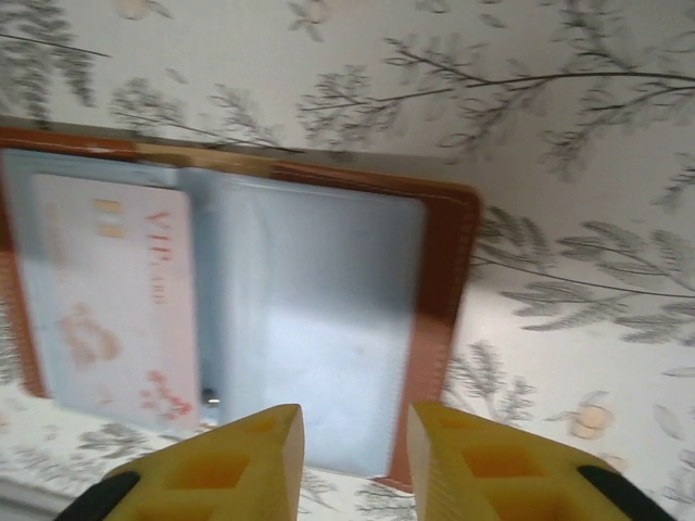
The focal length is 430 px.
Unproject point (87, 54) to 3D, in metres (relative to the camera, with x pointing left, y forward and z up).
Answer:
(0.077, 0.122, 0.060)

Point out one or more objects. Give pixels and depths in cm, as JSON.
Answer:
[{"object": "pale pink chip card", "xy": [110, 287], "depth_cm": 13.8}, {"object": "floral tabletop", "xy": [565, 130], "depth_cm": 10.9}]

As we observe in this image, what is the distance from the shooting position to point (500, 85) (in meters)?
0.108

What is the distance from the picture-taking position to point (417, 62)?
109mm

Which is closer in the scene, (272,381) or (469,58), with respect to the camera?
(469,58)

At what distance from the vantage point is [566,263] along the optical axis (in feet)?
0.395

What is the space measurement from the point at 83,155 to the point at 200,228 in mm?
43

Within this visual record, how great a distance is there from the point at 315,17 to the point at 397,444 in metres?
0.133

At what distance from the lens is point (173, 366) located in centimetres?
14.4

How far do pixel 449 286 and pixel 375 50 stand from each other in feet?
0.224

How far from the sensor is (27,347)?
0.539 ft

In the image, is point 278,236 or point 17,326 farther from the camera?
point 17,326

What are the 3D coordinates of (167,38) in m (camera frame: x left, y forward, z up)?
(0.051, 0.117, 0.062)

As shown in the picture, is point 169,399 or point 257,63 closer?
point 257,63

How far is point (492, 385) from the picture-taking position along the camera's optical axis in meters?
0.138

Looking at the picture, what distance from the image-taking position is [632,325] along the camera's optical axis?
0.123 meters

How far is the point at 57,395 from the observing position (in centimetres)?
17.0
